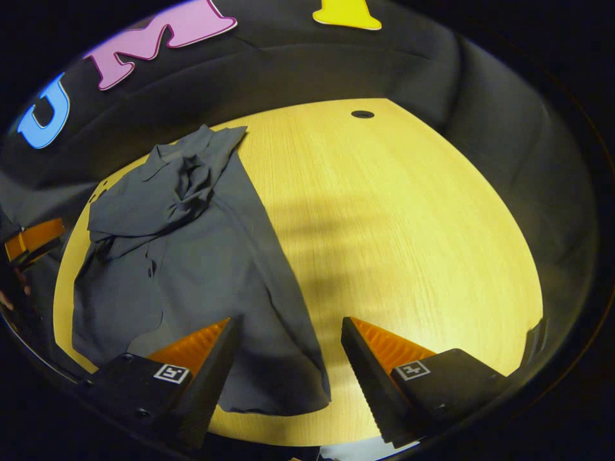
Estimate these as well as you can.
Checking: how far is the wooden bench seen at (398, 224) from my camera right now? 0.226m.
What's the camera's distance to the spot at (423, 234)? 0.214m.
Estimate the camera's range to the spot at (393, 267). 0.198m.
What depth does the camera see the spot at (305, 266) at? 0.214m.
